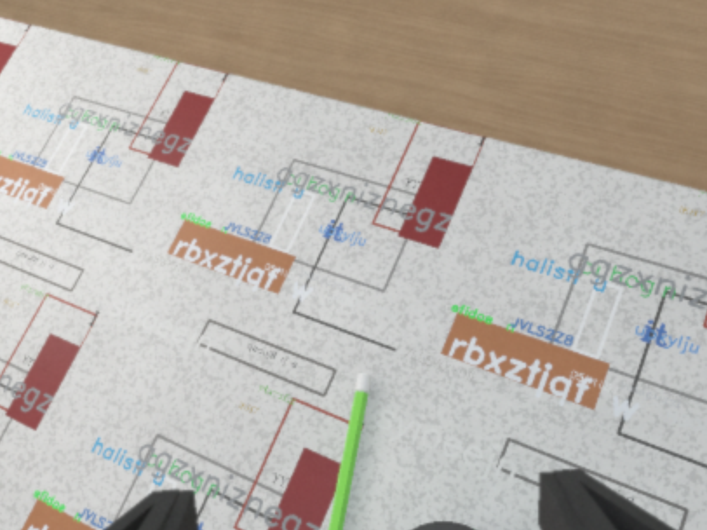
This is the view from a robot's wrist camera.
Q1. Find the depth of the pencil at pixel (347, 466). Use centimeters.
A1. 38.3

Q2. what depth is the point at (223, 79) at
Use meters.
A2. 0.514

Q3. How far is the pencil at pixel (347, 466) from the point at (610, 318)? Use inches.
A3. 6.3

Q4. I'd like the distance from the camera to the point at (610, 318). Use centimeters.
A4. 38.7

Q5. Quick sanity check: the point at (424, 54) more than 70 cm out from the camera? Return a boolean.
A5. true

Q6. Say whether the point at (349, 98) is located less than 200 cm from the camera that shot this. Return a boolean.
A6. true

